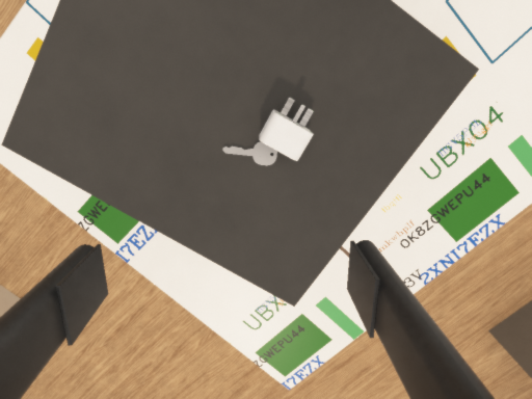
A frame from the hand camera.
Q: Sideways move to line up with the plug seen at <287, 131>, please. Measure in m. No need to be exact.
A: right: 0.04 m
Q: With respect to the TCP, which is closer, the point at <457, 44> or the point at <361, 134>?
A: the point at <361, 134>
Q: What's the straight-line gap from fingertip to the key seen at <257, 153>? Measure in m. No need to be exact.
A: 0.26 m
Q: Per the end effector's camera, does it need to go up or down to point at the plug seen at <287, 131>?
A: up
Q: How far does the TCP still need to travel forward to reach the level of the point at <389, 192>? Measure in m. No need to be exact.
A: 0.26 m
Q: How much more must the gripper move forward for its fingers to be level with the plug seen at <287, 131>? Measure in m. No need to be exact.
A: 0.22 m
Q: Should the jaws be shifted right to match up with the point at <389, 192>? Yes or no?
A: yes
